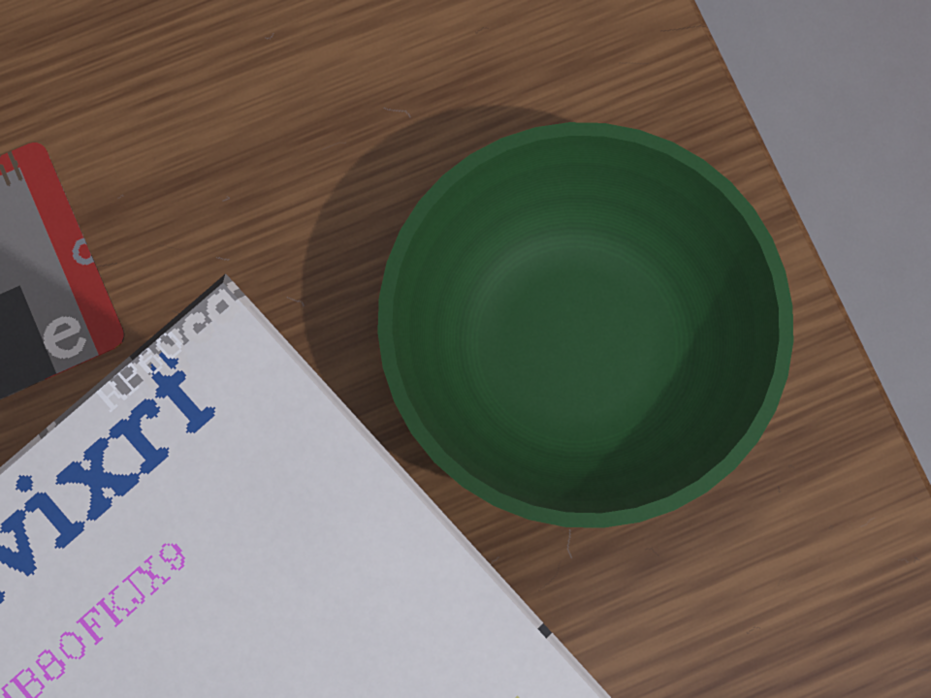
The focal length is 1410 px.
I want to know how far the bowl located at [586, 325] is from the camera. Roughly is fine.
Maybe 318 mm.
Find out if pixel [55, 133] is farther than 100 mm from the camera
Yes.
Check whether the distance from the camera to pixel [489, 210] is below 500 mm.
Yes.
